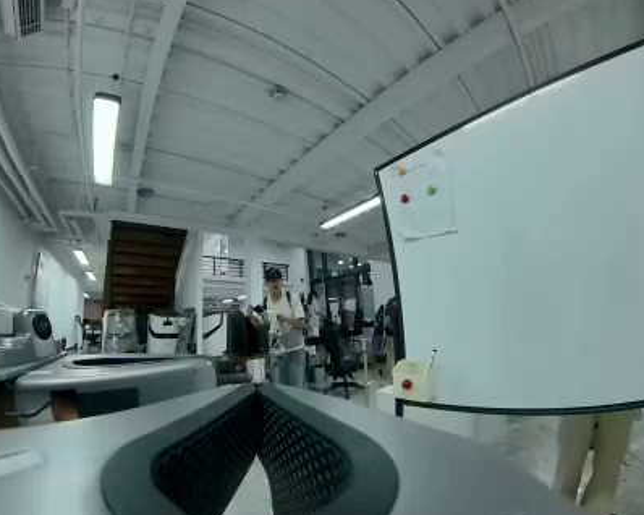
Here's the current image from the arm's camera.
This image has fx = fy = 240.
In this image, is the thin marker located at <434, 355> over 0.91 m away from the camera? Return a boolean.

false

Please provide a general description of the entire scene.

The photo shows an indoor workspace with a white beamed ceiling, bright tube lights and a dark wooden staircase in the background. A large whiteboard with a sheet of paper attached to it stands on the right, and a person in a dark cap and a white top stands near the centre. The dark textured fingers of a gripper are visible at the bottom of the view.

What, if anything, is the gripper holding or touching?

Nothing is visibly held.

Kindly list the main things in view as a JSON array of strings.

["whiteboard", "sheet of paper", "round magnets", "person", "staircase", "ceiling lights", "office chair", "gripper fingers", "grey machines"]

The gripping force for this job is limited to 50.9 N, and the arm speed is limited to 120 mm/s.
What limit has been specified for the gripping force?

50.9 N

Which one is less deep in the scene, the surface at <259, 373> or the surface at <382, 153>?

the surface at <382, 153>

Please determine whether the surface at <167, 149> is closer to the camera than the surface at <381, 374>. Return a boolean.

true

Camera-to-surface at <99, 248> range?

around 3.00 m

